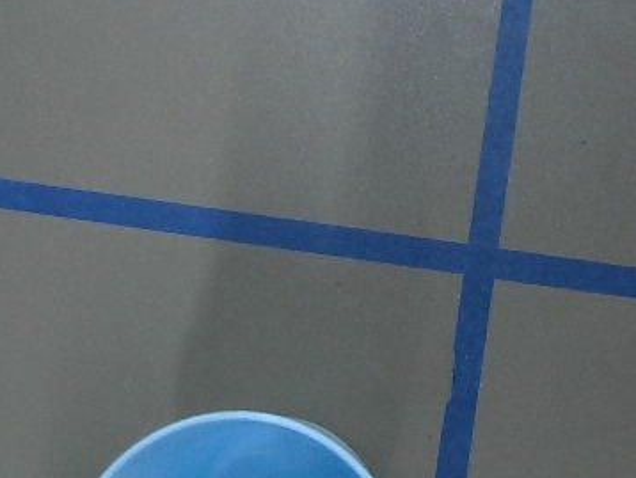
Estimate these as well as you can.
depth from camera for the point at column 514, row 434 Around 25 cm
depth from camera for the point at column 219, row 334 Around 27 cm
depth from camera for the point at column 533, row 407 Around 26 cm
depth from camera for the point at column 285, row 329 Around 26 cm
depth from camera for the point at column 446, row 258 Around 26 cm
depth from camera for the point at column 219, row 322 Around 27 cm
